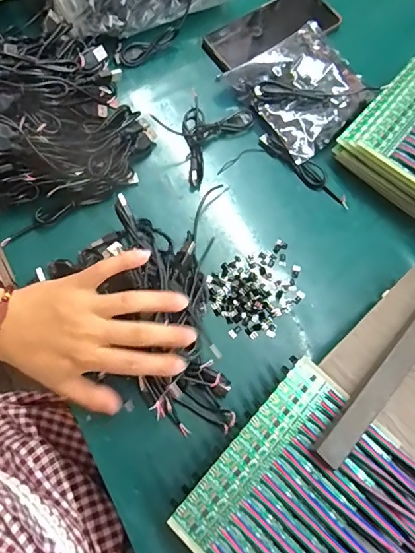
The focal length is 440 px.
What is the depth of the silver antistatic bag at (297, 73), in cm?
49.4
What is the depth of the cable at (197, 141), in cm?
48.6
